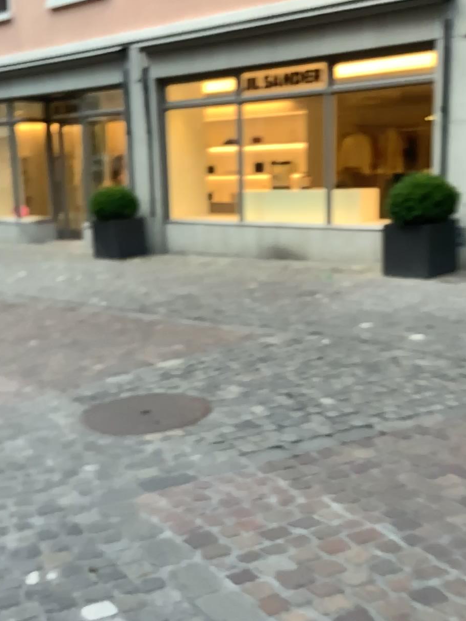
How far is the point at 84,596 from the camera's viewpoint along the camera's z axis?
251cm

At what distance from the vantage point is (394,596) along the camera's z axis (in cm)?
243

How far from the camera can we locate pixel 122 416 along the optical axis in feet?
14.5

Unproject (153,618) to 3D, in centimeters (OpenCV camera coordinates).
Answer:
(-23, 90, 238)

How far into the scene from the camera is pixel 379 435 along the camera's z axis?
12.7ft

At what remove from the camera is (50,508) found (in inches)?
126

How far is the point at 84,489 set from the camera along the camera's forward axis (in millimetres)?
3403

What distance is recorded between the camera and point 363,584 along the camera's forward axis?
2.51 metres

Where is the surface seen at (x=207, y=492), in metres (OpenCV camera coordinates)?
(-0.11, 0.74, 3.30)

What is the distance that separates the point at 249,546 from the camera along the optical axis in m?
2.81

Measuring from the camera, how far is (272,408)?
4411mm
